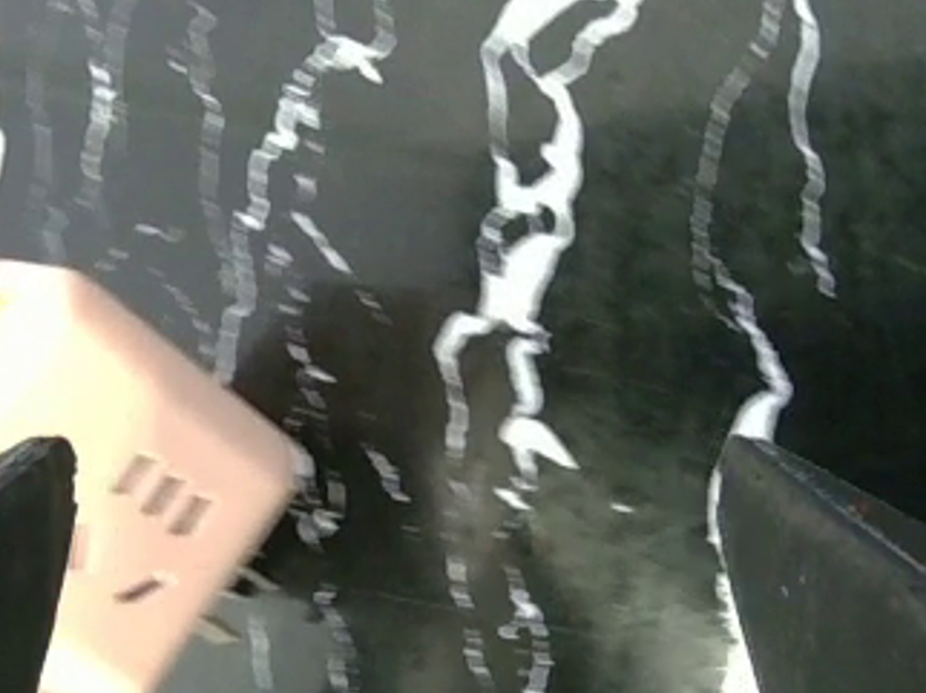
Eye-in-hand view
Prompt: Whether the beige cube socket seen at (185, 478) is to the gripper's right. Answer yes or no.
Response: No

Prompt: how far forward along the gripper's pointing direction is the beige cube socket seen at (185, 478) relative to the finger tips
Response: 1.9 cm

